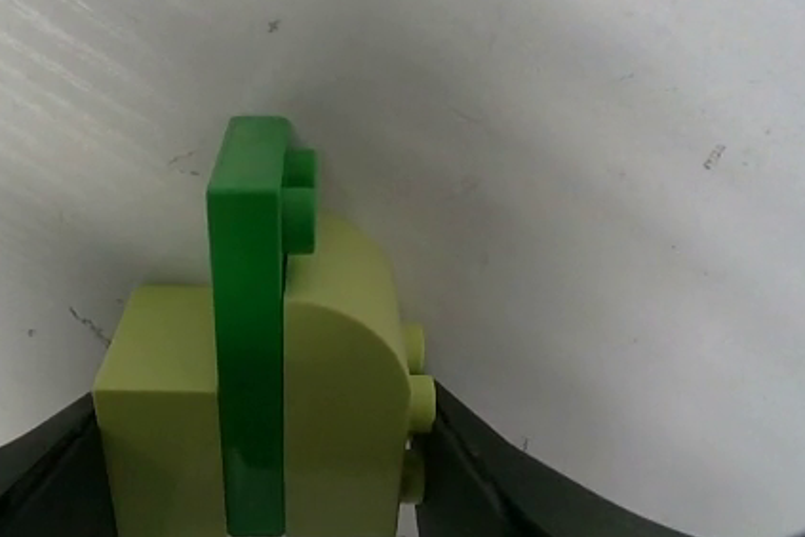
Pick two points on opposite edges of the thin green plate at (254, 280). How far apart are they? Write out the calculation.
True span ≈ 6.9 cm
Opposite edges: (261, 117), (261, 536)
Apparent span = 536 - 117 = 419 px
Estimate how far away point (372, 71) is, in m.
0.117
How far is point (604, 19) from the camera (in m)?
0.112
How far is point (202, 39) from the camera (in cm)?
11.5
